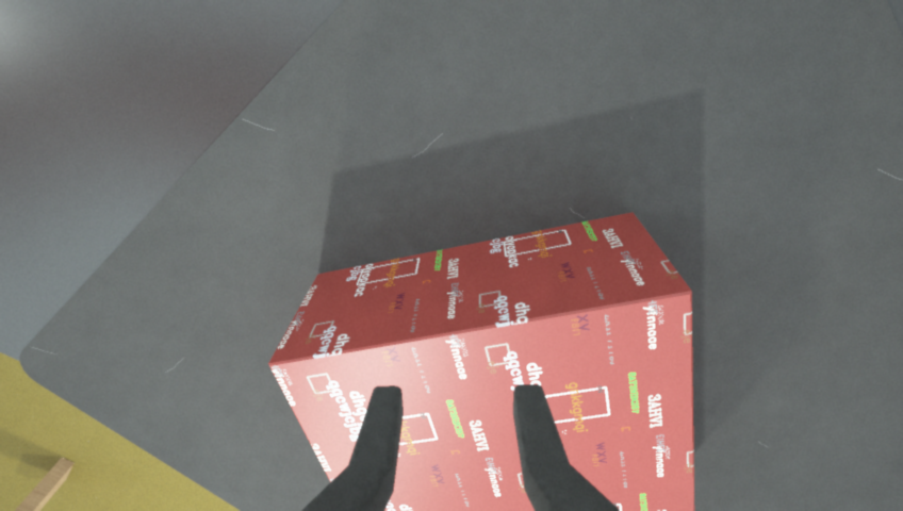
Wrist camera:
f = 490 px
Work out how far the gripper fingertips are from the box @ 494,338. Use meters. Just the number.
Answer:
0.056
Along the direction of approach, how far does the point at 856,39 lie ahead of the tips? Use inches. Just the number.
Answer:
4.5
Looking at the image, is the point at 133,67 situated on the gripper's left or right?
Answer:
left
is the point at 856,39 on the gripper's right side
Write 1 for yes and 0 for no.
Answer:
1
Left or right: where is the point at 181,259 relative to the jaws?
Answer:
left
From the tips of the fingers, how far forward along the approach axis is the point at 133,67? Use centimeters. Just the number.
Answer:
12.4
